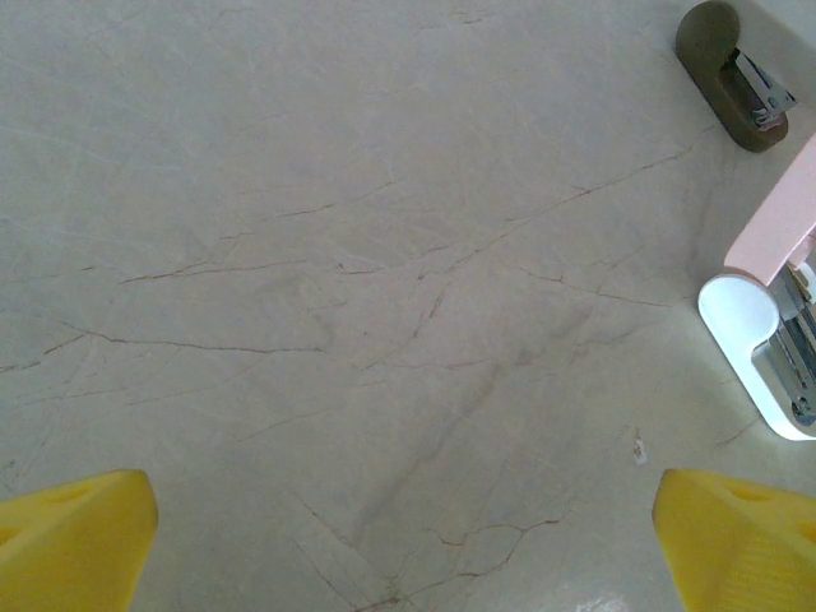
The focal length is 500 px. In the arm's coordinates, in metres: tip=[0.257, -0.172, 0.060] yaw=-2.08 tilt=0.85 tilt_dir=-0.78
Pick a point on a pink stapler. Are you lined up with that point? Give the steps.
Pink stapler: pixel (757, 305)
Where the gripper would land, going straight down: (356, 495)
Error right in the image: about 0.125 m
Error up in the image: about 0.056 m
Image right, in the arm's axes = (cos(yaw), sin(yaw)) = (cos(-2.08), sin(-2.08)) = (-0.487, -0.873)
Image up, in the arm's axes = (-sin(yaw), cos(yaw)) = (0.873, -0.487)
Move = error right * image right + error up * image up = 0.125 * (-0.487, -0.873) + 0.056 * (0.873, -0.487) = (-0.012, -0.136) m
Goal = tip + move = (0.257, -0.172) + (-0.012, -0.136) = (0.245, -0.308) m
Distance to move = sqrt((-0.012)^2 + (-0.136)^2) = 0.137 m
Lined up (within 0.02 m)? 0.137 >= 0.02, so no
